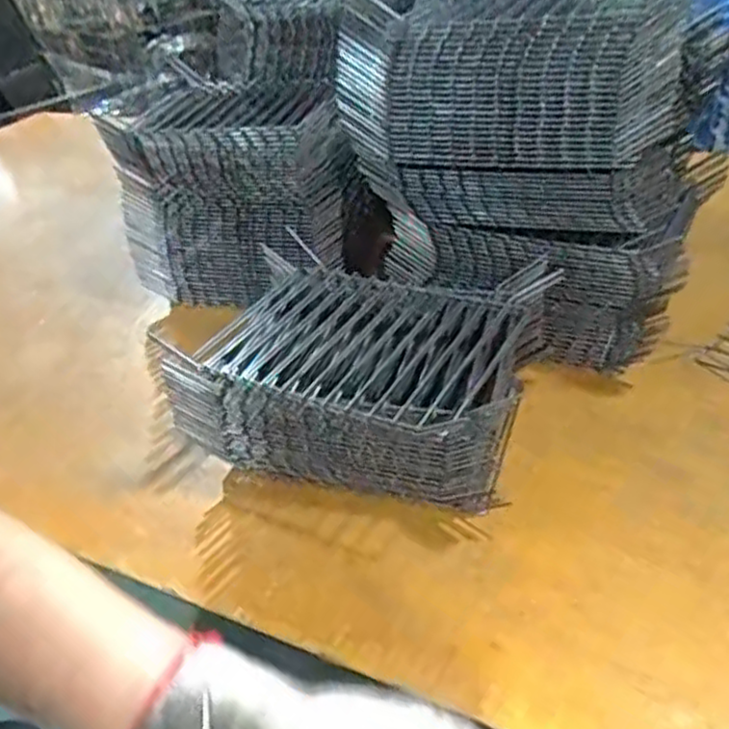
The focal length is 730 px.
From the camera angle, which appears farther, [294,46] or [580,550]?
[294,46]

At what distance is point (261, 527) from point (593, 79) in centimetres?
48.4

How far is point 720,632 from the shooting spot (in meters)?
0.518

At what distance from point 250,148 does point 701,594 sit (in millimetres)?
653

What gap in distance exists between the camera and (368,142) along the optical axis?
73.6cm

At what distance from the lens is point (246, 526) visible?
635 mm

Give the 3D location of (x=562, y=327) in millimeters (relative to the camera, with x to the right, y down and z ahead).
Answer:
(207, -38, 760)

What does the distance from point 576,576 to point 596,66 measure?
428mm

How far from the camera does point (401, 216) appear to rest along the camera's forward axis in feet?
2.606

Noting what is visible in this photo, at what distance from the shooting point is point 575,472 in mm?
663

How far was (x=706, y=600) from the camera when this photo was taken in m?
0.539

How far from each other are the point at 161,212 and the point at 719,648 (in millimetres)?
778

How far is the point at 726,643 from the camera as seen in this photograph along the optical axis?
51.1 cm

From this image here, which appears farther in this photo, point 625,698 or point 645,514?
point 645,514

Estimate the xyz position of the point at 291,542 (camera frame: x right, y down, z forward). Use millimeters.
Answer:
(-62, 150, 615)

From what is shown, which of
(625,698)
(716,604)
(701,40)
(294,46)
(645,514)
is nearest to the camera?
(625,698)

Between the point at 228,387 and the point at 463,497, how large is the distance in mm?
219

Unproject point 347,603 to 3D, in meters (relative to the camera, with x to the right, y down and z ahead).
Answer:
(-0.014, 0.185, 0.565)

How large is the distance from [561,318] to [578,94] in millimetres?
220

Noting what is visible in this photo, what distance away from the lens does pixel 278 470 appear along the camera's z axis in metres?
0.667

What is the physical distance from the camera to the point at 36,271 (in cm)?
110.9

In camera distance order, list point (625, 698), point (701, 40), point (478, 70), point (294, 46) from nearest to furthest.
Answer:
point (625, 698) → point (478, 70) → point (701, 40) → point (294, 46)
